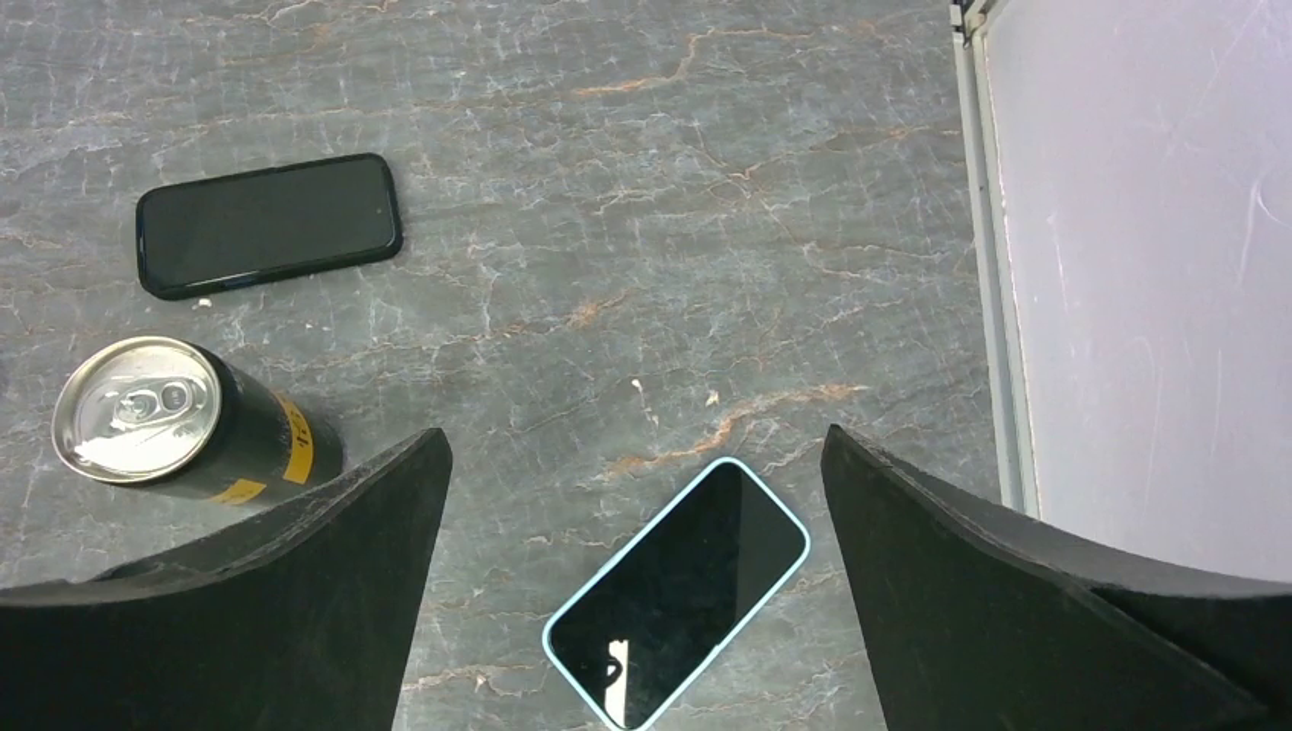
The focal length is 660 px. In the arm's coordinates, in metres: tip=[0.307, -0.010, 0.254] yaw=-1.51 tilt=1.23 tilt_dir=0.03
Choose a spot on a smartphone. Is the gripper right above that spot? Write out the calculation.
Smartphone: pixel (652, 617)
Spot straight below the gripper: (600, 538)
Offset right in the picture ≈ 0.029 m
Offset up in the picture ≈ -0.043 m
Picture right, in the arm's axes = (cos(yaw), sin(yaw)) = (cos(-1.51), sin(-1.51)) = (0.061, -0.998)
Picture up, in the arm's axes = (-sin(yaw), cos(yaw)) = (0.998, 0.061)
Move = offset right × picture right + offset up × picture up = 0.029 × (0.061, -0.998) + (-0.043) × (0.998, 0.061) = (-0.041, -0.032) m
New position = tip + move = (0.307, -0.010) + (-0.041, -0.032) = (0.266, -0.042) m
Distance to move = √((-0.041)² + (-0.032)²) = 0.052 m
Lined up (within 0.02 m)? 0.052 ≥ 0.02, so no
